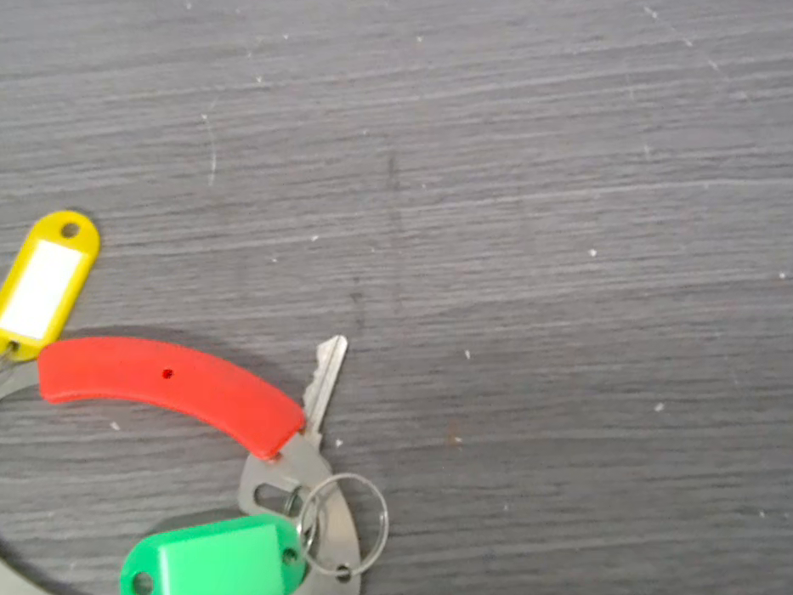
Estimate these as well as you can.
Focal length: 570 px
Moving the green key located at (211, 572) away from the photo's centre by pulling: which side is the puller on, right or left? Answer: left
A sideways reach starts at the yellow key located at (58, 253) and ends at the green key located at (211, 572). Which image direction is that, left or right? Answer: right
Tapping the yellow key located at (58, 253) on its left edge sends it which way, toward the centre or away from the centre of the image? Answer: toward the centre
